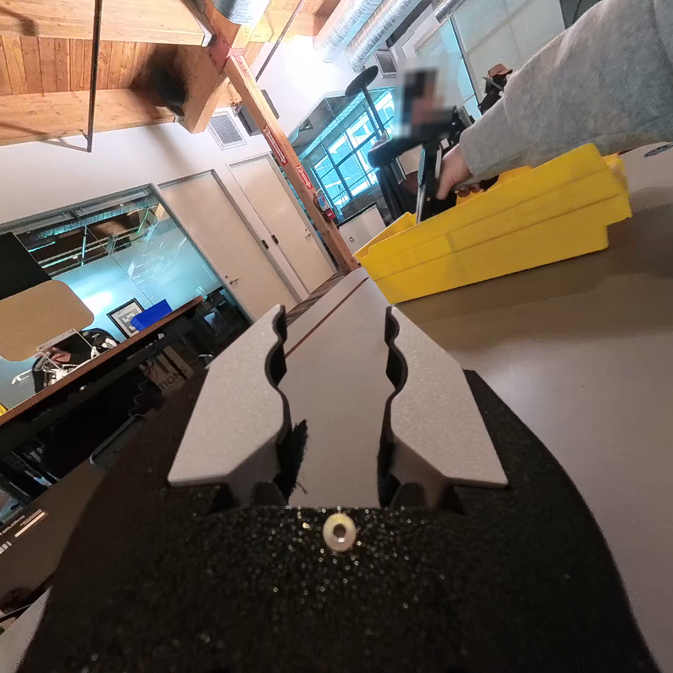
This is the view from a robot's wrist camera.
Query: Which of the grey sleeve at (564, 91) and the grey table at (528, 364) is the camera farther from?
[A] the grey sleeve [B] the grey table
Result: [A] the grey sleeve
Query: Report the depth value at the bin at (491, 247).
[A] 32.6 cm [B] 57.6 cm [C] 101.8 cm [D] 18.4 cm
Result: [A] 32.6 cm
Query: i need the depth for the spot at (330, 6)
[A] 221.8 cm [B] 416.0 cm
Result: [B] 416.0 cm
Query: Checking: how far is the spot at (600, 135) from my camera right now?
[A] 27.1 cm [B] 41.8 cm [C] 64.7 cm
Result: [A] 27.1 cm
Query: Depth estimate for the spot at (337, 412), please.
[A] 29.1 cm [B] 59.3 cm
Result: [A] 29.1 cm
